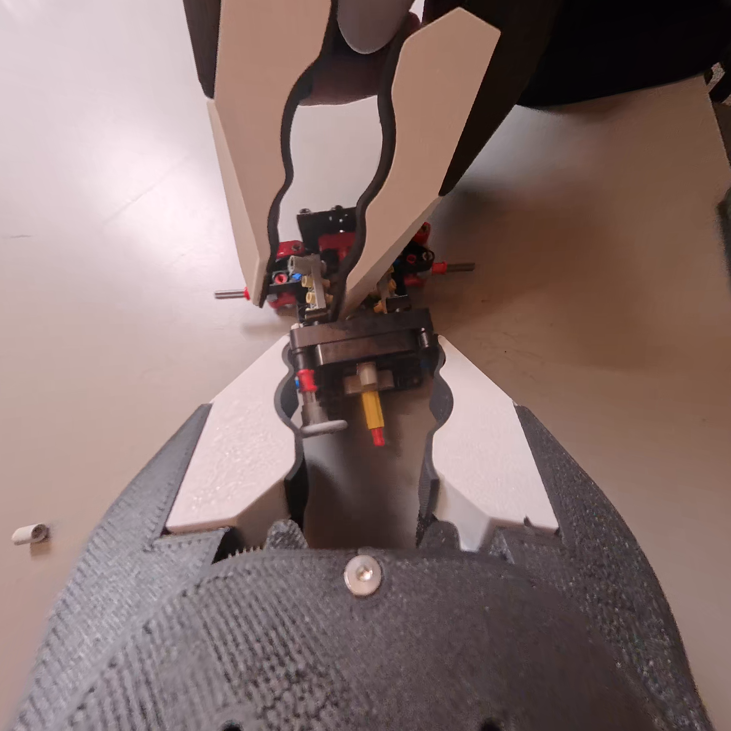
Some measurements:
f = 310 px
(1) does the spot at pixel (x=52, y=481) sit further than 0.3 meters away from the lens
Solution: no
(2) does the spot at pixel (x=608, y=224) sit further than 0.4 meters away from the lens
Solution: no
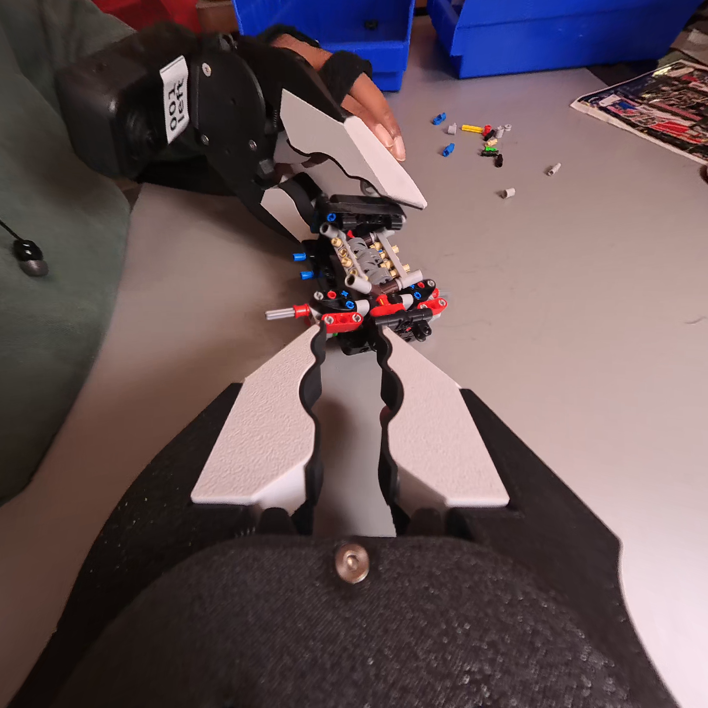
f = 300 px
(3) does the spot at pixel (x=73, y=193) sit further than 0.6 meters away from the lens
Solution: no
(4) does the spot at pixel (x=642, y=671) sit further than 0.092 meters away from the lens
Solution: no
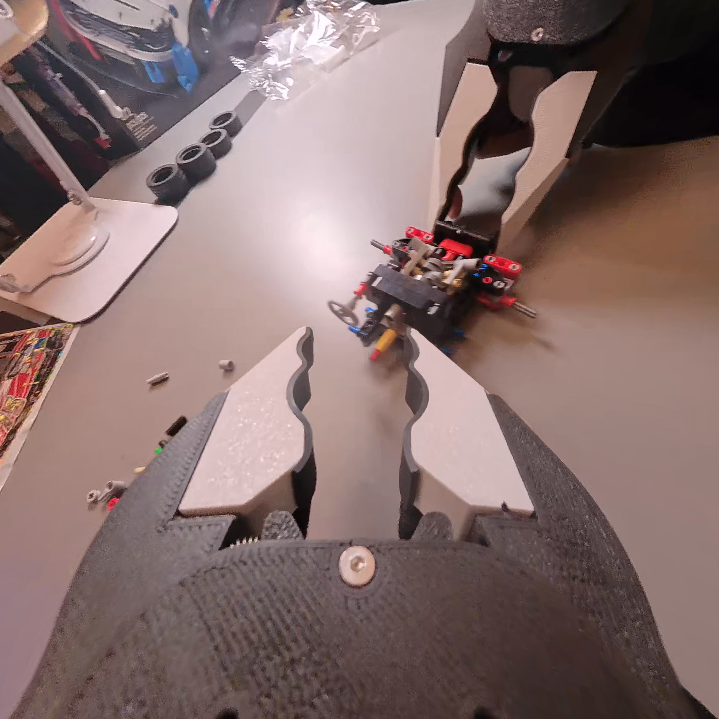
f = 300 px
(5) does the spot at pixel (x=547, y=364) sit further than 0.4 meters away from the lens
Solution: no
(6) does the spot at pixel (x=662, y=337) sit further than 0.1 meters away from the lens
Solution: yes
